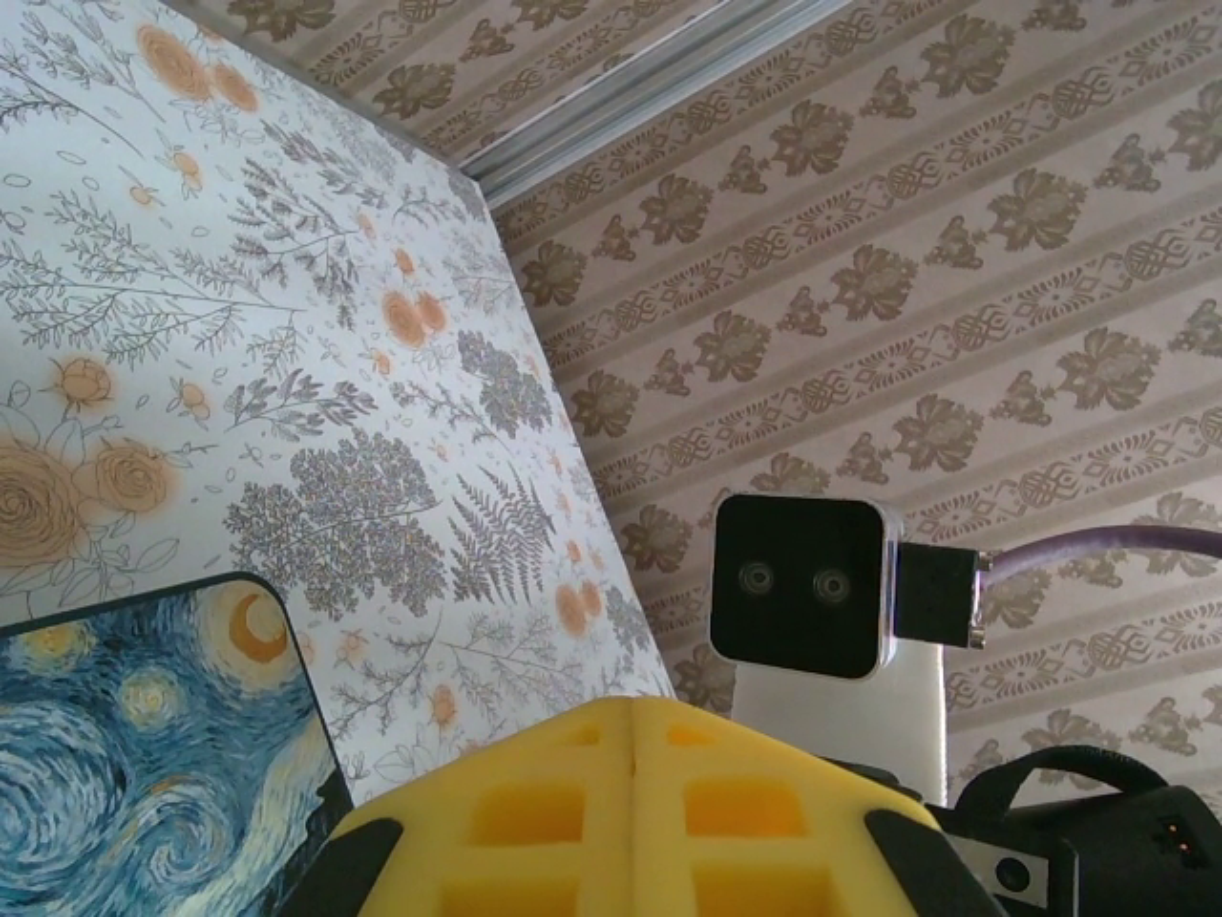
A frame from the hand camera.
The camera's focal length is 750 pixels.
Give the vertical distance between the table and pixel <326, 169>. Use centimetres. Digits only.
0.0
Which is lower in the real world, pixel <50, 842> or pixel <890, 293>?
pixel <50, 842>
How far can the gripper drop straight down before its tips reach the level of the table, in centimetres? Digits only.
21.1
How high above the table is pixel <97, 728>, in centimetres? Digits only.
7.6
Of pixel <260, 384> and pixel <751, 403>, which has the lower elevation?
pixel <260, 384>
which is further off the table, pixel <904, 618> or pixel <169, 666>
pixel <904, 618>
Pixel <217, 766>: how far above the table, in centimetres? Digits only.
7.5
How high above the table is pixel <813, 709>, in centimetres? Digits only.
21.3
